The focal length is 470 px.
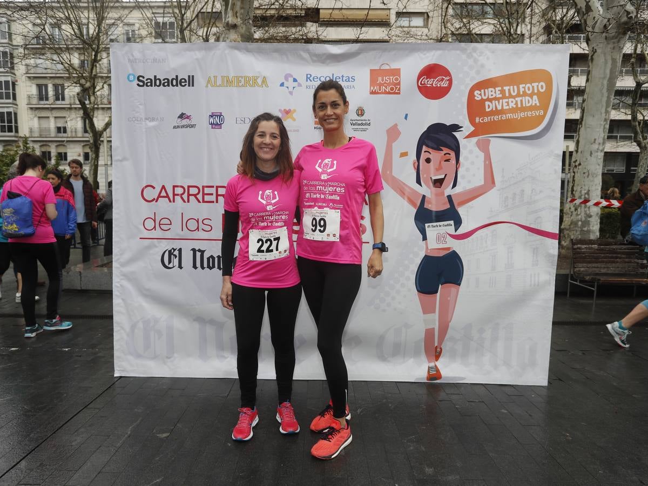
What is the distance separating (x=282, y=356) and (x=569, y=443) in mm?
1927

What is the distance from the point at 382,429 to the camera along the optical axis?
3168mm

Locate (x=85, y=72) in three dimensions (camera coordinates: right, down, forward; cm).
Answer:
(-1010, -724, 1980)

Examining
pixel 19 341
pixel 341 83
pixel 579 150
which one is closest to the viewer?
pixel 341 83

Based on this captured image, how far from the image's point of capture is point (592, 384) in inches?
161

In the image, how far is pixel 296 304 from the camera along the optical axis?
299cm

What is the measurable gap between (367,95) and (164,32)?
29.0m

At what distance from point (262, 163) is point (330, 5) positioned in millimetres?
41201

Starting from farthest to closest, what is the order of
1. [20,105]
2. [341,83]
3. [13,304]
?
1. [20,105]
2. [13,304]
3. [341,83]

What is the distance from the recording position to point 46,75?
51.4 meters

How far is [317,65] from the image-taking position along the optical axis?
3746 mm

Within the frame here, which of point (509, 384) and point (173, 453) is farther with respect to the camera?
point (509, 384)

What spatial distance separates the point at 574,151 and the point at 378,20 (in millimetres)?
32436

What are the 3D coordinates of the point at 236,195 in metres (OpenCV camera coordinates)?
(-0.54, -0.30, 2.91)

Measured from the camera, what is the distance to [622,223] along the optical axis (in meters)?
10.7

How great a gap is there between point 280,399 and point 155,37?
2370 cm

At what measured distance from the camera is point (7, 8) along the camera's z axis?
13.7 metres

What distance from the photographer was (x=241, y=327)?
293 cm

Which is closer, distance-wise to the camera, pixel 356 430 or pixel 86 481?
pixel 86 481

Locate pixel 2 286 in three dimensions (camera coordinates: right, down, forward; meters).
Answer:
(-5.47, 0.74, 7.93)

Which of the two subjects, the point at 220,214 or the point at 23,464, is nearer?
the point at 23,464

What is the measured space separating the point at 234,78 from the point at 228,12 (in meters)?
4.61

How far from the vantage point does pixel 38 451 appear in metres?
2.82
